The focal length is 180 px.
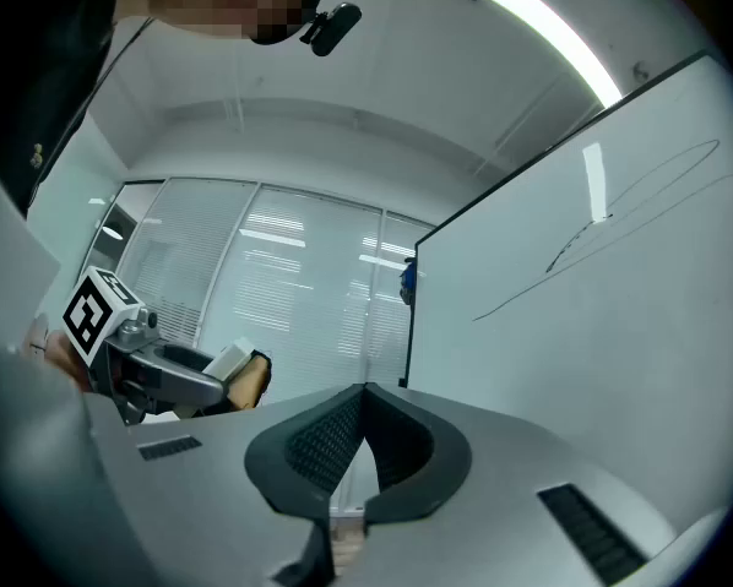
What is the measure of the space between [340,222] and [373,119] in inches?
49.43

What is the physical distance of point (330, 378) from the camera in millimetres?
1034

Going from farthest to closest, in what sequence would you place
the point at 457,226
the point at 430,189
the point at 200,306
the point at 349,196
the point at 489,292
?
the point at 430,189 > the point at 349,196 > the point at 200,306 > the point at 457,226 > the point at 489,292

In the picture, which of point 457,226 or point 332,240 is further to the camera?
point 332,240

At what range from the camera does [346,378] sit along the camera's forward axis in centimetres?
105.6

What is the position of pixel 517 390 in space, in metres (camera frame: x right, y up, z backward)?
(0.296, -0.194, -0.280)

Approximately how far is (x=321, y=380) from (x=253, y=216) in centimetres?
119.7

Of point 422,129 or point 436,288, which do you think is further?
point 422,129

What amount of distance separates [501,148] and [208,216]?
276.2 cm

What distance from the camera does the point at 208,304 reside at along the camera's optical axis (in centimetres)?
95.9

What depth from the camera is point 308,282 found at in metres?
1.140

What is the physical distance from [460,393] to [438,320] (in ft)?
0.745

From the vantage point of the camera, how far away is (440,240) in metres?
0.637

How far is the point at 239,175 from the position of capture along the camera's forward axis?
47.85 inches

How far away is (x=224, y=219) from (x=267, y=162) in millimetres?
657

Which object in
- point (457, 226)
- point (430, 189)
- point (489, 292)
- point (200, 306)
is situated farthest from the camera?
point (430, 189)

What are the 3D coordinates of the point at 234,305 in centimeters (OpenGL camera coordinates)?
(-80.3, -7.8, -99.9)

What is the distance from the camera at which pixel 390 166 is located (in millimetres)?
1568

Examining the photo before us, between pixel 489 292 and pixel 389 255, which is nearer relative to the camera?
pixel 489 292

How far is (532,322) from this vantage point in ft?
0.959

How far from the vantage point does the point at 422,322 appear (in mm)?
623

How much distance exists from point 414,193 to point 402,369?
151.5 cm

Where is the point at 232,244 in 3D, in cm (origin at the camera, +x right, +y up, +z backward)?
(-90.3, 32.4, -107.1)
